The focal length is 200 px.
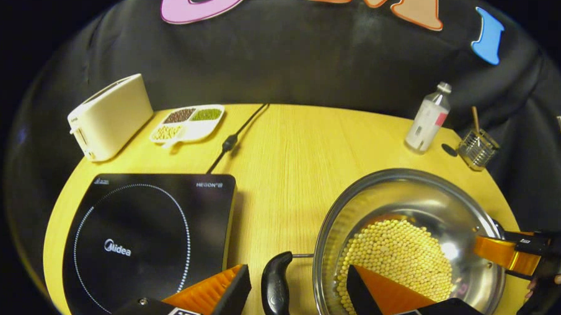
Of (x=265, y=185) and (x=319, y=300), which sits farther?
(x=265, y=185)

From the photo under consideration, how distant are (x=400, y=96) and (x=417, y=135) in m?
0.164

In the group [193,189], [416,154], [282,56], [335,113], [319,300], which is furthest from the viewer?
[335,113]

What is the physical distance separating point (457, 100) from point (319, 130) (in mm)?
457

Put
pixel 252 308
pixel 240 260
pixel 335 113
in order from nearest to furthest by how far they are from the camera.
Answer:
pixel 252 308
pixel 240 260
pixel 335 113

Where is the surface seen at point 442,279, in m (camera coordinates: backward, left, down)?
(-0.135, -0.201, 0.164)

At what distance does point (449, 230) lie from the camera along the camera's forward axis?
0.177 metres

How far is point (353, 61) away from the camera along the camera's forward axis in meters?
0.388

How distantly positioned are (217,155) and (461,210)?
0.387 metres

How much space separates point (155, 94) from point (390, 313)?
0.656 meters

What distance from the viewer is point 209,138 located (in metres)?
0.368

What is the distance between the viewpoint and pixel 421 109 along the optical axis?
0.314 meters

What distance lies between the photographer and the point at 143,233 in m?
0.162

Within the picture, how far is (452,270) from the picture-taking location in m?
0.140

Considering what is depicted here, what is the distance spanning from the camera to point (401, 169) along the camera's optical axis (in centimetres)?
20.6

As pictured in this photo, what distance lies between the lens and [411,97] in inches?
16.66

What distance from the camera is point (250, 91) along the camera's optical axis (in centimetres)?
47.5

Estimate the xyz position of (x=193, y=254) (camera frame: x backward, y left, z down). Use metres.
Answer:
(-0.149, 0.084, 0.097)

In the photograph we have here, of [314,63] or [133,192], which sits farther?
[314,63]

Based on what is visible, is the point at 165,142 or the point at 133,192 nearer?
the point at 133,192

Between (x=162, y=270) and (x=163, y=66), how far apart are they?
523 millimetres

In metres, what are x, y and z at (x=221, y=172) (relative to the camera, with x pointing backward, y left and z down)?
(-0.295, 0.091, 0.024)

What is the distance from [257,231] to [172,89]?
1.593 ft
